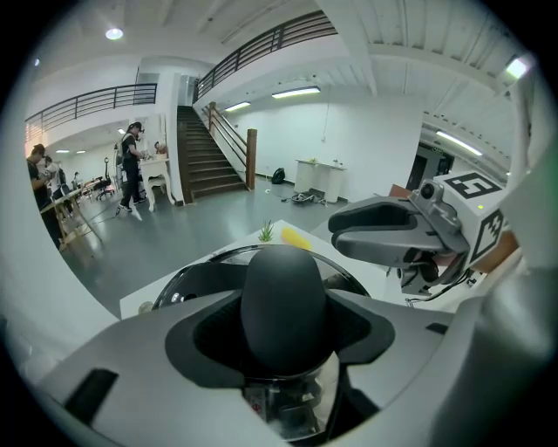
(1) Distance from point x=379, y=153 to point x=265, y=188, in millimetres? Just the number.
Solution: 2572
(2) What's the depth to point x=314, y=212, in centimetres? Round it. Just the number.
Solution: 214
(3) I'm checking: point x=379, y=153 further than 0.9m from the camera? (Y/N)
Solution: Y.
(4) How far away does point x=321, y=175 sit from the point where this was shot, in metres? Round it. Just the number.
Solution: 3.01
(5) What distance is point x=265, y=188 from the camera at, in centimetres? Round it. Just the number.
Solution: 303
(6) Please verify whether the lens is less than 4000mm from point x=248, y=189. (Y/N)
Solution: Y.
